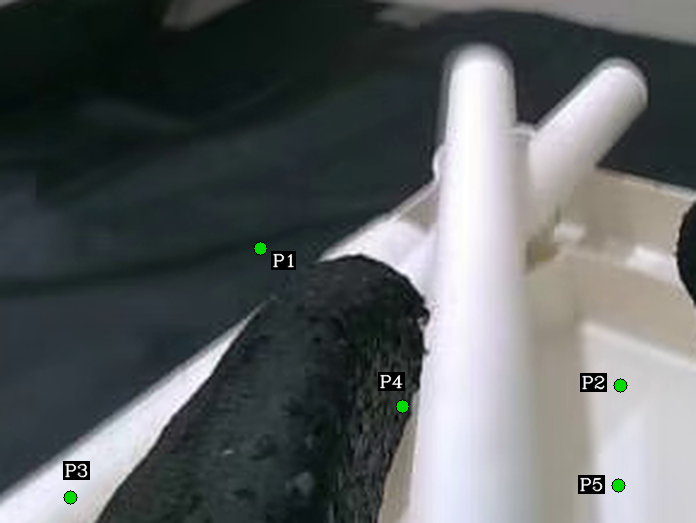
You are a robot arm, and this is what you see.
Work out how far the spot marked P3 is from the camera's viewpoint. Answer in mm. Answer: about 307 mm
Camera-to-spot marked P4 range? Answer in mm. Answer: about 102 mm
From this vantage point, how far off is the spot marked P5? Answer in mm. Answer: about 300 mm
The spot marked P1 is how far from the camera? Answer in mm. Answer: about 488 mm
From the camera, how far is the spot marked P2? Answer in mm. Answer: about 336 mm
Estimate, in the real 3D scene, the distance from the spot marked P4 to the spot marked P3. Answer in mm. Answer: about 228 mm
